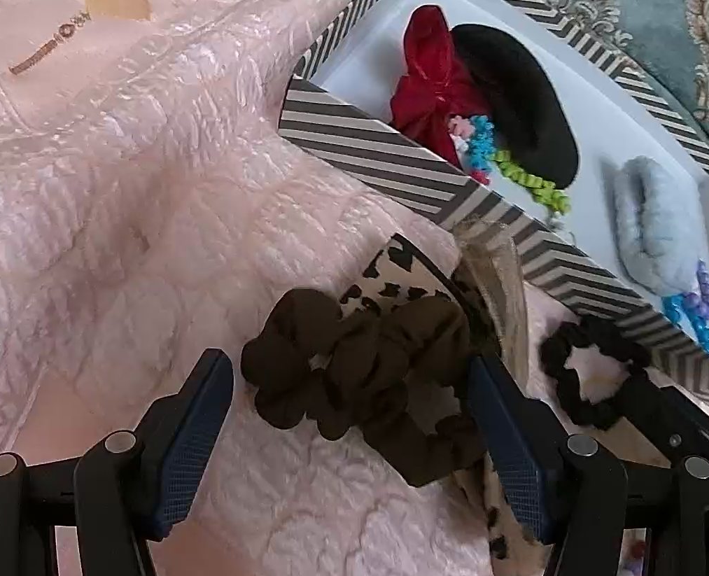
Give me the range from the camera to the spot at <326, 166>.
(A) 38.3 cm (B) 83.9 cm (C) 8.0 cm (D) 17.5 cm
D
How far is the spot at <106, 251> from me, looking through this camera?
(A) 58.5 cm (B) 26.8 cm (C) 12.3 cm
C
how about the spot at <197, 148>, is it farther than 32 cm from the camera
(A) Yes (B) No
B
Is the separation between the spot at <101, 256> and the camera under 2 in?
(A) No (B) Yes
A
